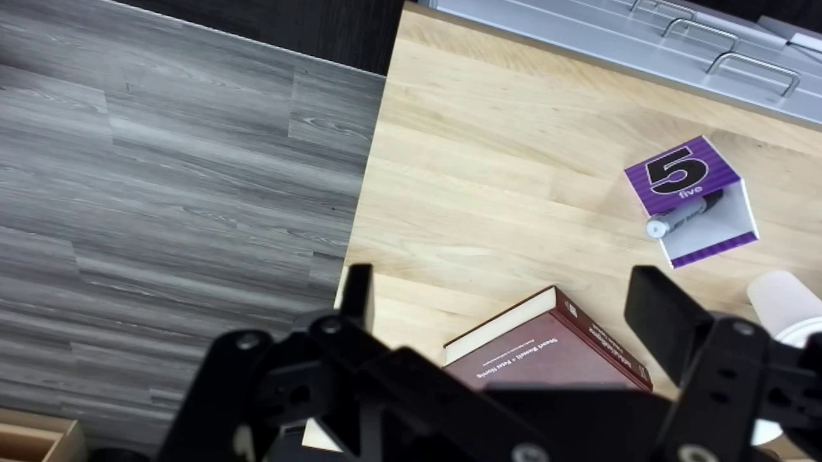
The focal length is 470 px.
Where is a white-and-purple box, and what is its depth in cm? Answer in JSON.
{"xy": [683, 174], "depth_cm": 44.9}
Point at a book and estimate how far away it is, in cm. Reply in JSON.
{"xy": [541, 344], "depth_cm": 61.8}
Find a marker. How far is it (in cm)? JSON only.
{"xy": [663, 223], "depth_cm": 41.6}
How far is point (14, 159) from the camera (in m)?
1.551
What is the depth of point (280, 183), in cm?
156.4
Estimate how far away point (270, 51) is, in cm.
128.7
